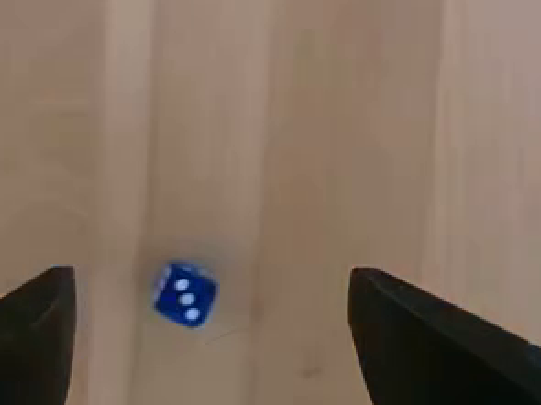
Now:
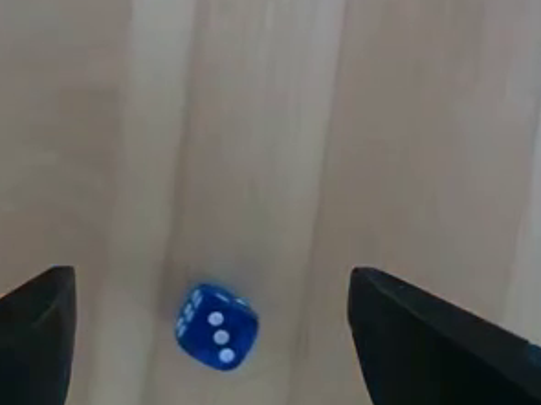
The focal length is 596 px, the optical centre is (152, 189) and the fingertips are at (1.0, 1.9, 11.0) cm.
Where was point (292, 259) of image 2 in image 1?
[244, 237]
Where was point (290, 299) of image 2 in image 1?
[244, 269]
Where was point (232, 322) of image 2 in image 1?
[196, 288]
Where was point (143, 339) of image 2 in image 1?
[127, 309]
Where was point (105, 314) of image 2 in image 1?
[96, 291]
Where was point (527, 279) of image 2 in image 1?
[437, 247]
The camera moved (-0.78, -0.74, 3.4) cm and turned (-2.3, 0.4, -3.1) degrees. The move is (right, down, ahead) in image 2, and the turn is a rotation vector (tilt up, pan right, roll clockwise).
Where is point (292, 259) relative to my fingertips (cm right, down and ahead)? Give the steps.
Match in image 1: (244, 237)
Lens distortion: small
Without the rotation = (244, 237) rotated by (2.3, -0.4, 3.1) degrees = (237, 218)
Shift in x = 237 - 292 = -55 px
Pixels from centre = 237 - 152 = 85 px
Depth = (focal length * move right - pixels from centre * move ahead) / shift = (596 * (-0.78) - 85 * 3.4) / (-55) = (-464.88 - 289) / (-55) = -753.88 / (-55) = 13.7 cm
Right of the camera = (x - centre x) * depth / focal length = (292 - 152) * 13.7 / 596 = 3.2 cm
Down from the camera = (y - centre y) * depth / focal length = (259 - 189) * 13.7 / 596 = 1.6 cm
Offset = (right, down, depth) - fingertips = (3.2, 1.6, 13.7) - (1.0, 1.9, 11.0) = (2.2, -0.3, 2.7) cm
Between the fingers? no
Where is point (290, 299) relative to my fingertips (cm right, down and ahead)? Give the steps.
Match in image 1: (244, 269)
Lens distortion: small
Without the rotation = (244, 269) rotated by (2.3, -0.4, 3.1) degrees = (236, 249)
Shift in x = 236 - 290 = -54 px
Pixels from centre = 236 - 152 = 84 px
Depth = (focal length * move right - pixels from centre * move ahead) / shift = (596 * (-0.78) - 84 * 3.4) / (-54) = (-464.88 - 285.6) / (-54) = -750.48 / (-54) = 13.9 cm
Right of the camera = (x - centre x) * depth / focal length = (290 - 152) * 13.9 / 596 = 3.2 cm
Down from the camera = (y - centre y) * depth / focal length = (299 - 189) * 13.9 / 596 = 2.6 cm
Offset = (right, down, depth) - fingertips = (3.2, 2.6, 13.9) - (1.0, 1.9, 11.0) = (2.2, 0.7, 2.9) cm
Between the fingers? no
